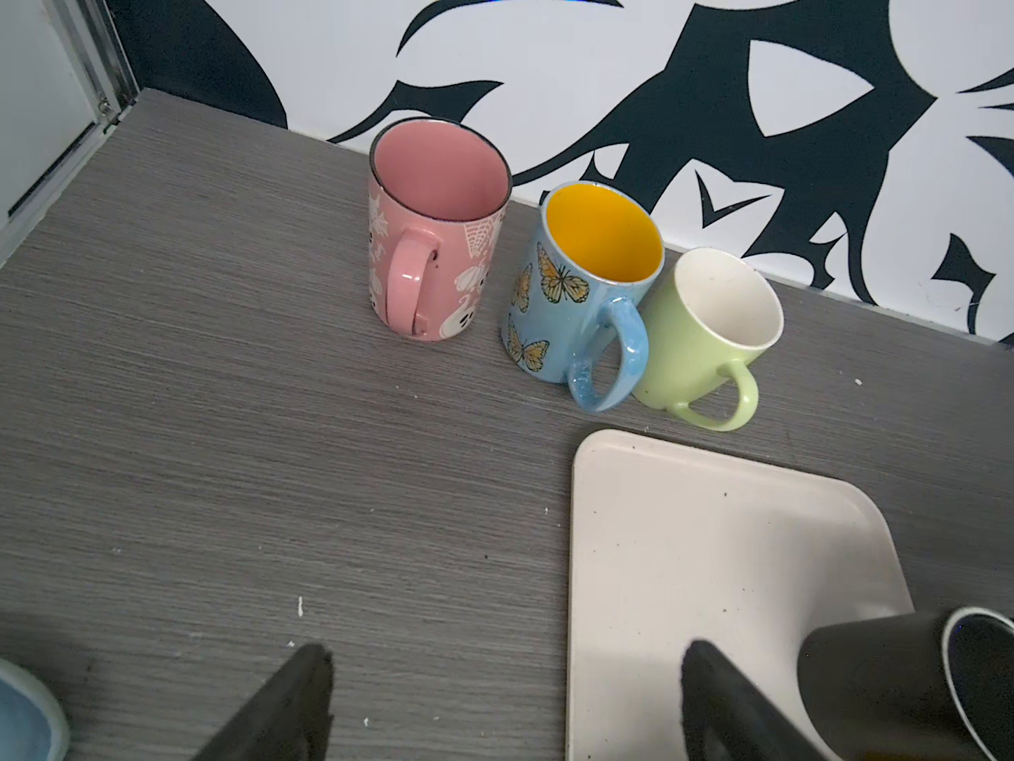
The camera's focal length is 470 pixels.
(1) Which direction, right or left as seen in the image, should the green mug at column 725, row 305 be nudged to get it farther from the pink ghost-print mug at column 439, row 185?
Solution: Right
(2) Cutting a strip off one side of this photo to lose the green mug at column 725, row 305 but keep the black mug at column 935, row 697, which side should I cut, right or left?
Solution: Left
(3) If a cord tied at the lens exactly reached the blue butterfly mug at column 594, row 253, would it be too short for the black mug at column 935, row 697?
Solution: No
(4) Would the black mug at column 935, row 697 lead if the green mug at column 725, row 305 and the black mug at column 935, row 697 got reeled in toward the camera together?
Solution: Yes
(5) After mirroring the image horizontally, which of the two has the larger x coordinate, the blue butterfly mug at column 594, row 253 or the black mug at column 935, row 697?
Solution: The blue butterfly mug
